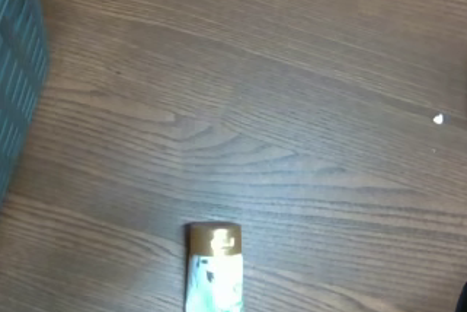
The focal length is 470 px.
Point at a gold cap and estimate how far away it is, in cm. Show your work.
Location: (213, 238)
Endpoints: (189, 239), (240, 239)
Size in pixels = 240 - 189 = 51 px
True size ≈ 4.7 cm
Distance = focal length * true size / size in pixels = 470 * 4.7 / 51 = 43.3 cm
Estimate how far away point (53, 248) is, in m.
0.447
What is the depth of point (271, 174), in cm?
48.5
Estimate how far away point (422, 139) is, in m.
0.513
